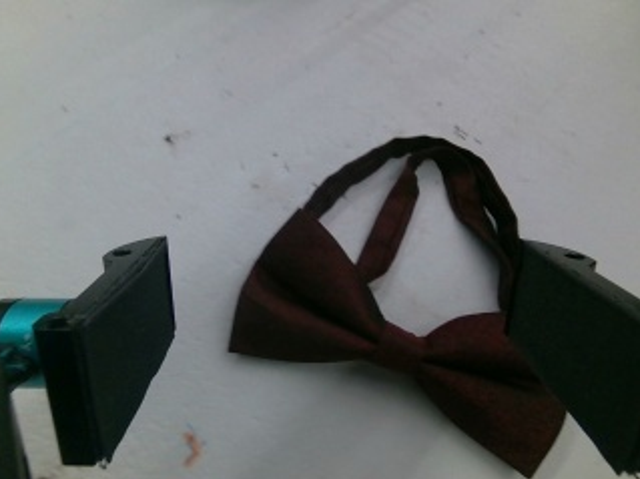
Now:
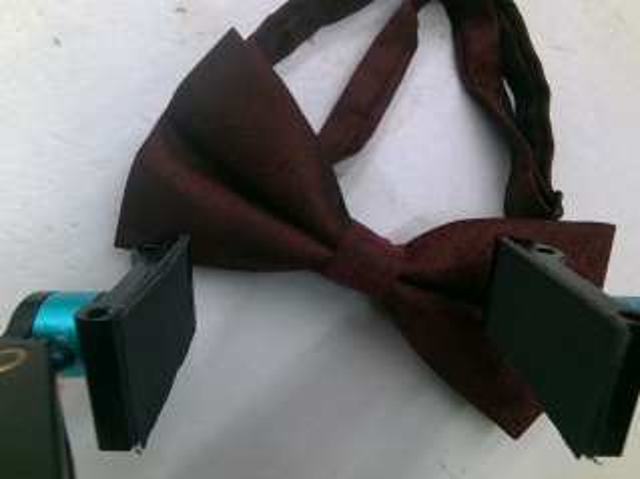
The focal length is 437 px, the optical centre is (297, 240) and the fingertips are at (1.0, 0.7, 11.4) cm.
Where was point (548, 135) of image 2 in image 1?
[522, 247]
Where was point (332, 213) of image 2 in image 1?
[372, 320]
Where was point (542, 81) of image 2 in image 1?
[510, 211]
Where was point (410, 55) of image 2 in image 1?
[414, 200]
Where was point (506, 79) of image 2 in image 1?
[487, 208]
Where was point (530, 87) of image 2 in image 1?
[503, 214]
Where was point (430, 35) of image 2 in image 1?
[428, 182]
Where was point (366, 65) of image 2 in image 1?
[384, 211]
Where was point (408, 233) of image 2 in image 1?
[427, 327]
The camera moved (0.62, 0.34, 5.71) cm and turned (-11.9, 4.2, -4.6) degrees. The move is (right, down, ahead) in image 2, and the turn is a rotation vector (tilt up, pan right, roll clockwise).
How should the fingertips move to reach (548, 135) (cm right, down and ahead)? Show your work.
In image 1: (522, 247)
Lens distortion: small
With the camera's turn undone = (522, 247) rotated by (11.9, -4.2, 4.6) degrees = (488, 173)
Shift in x = 488 - 548 = -60 px
Pixels from centre = 488 - 297 = 191 px
Depth = (focal length * move right - pixels from centre * move ahead) / shift = (437 * 0.62 - 191 * 5.71) / (-60) = (270.94 - 1090.61) / (-60) = -819.67 / (-60) = 13.7 cm
Right of the camera = (x - centre x) * depth / focal length = (548 - 297) * 13.7 / 437 = 7.9 cm
Down from the camera = (y - centre y) * depth / focal length = (135 - 240) * 13.7 / 437 = -3.3 cm
From the fingertips = (right, down, depth) - fingertips = (7.9, -3.3, 13.7) - (1.0, 0.7, 11.4) = (6.9, -4.0, 2.3) cm
Between the fingers? no
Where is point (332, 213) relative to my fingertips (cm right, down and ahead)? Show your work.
In image 1: (372, 320)
Lens distortion: small
With the camera's turn undone = (372, 320) rotated by (11.9, -4.2, 4.6) degrees = (335, 232)
Shift in y = 232 - 213 = 19 px
Pixels from centre = 232 - 240 = -8 px
Depth = (focal length * move down - pixels from centre * move ahead) / shift = (437 * 0.34 - (-8) * 5.71) / 19 = (148.58 - (-45.68)) / 19 = 194.26 / 19 = 10.2 cm
Right of the camera = (x - centre x) * depth / focal length = (332 - 297) * 10.2 / 437 = 0.8 cm
Down from the camera = (y - centre y) * depth / focal length = (213 - 240) * 10.2 / 437 = -0.6 cm
From the fingertips = (right, down, depth) - fingertips = (0.8, -0.6, 10.2) - (1.0, 0.7, 11.4) = (-0.2, -1.3, -1.2) cm
Between the fingers? maybe
